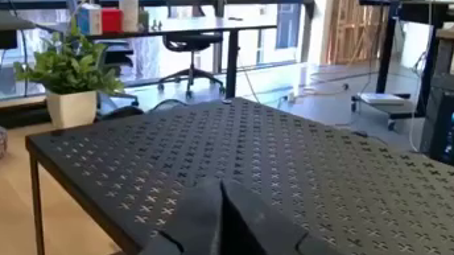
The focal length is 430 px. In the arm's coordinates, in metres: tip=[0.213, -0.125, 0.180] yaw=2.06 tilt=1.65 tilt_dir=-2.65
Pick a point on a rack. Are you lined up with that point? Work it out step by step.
Rack: pixel (309, 193)
Where the gripper would land if lowered vertically: below the image
Offset right in the image ≈ 0.063 m
Offset up in the image ≈ 0.129 m
Image right, in the arm's axes = (cos(yaw), sin(yaw)) = (cos(2.06), sin(2.06)) = (-0.470, 0.883)
Image up, in the arm's axes = (-sin(yaw), cos(yaw)) = (-0.883, -0.470)
Move = offset right · image right + offset up · image up = 0.063 · (-0.470, 0.883) + 0.129 · (-0.883, -0.470) = (-0.144, -0.005) m
New position = tip + move = (0.213, -0.125) + (-0.144, -0.005) = (0.069, -0.130) m
Length of the move = √((-0.144)² + (-0.005)²) = 0.144 m
Lined up (within 0.02 m)? 0.144 ≥ 0.02, so no
